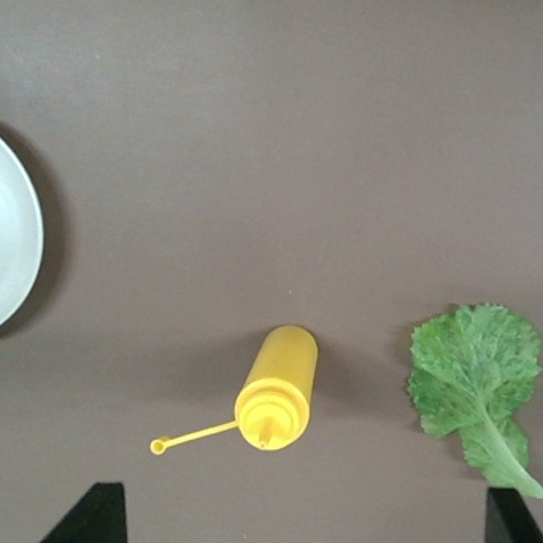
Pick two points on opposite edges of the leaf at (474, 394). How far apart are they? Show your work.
True size ≈ 13.8 cm
Edges: (473, 305), (476, 469)
Apparent size = √((476 - 473)² + (469 - 305)²) = 164 px
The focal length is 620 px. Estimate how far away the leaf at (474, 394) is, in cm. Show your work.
Distance = focal length × true size / apparent size = 620 × 13.8 / 164 = 52.2 cm
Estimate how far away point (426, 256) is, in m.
0.508
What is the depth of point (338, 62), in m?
0.483
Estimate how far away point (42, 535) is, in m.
0.559
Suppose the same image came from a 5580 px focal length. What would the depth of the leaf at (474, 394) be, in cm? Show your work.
Distance = focal length × true size / apparent size = 5580 × 13.8 / 164 = 469.5 cm
